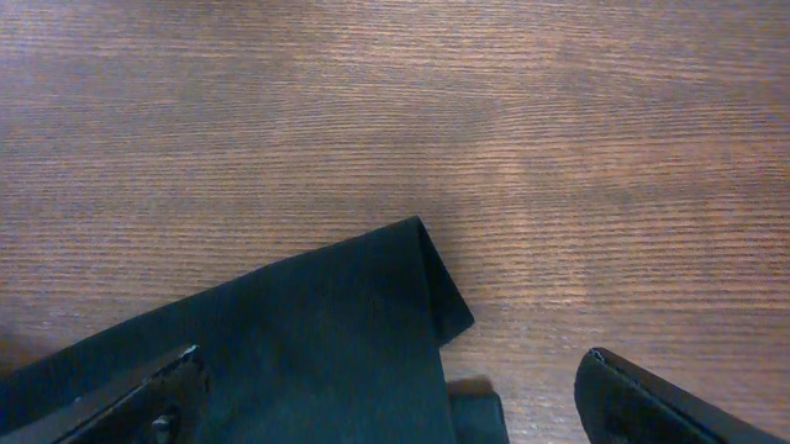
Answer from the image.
Q: Measure the sideways offset of the fabric at (319, 333) from the jaws. Use a full sentence.
A: The side-to-side move that centers the gripper on the fabric at (319, 333) is 1.1 in left.
Q: Along the approach vector, what's the offset from the TCP to the fabric at (319, 333)? Use a full sentence.
A: Only counting the approach direction, the fabric at (319, 333) is forward of the fingertip plane by 1.8 in.
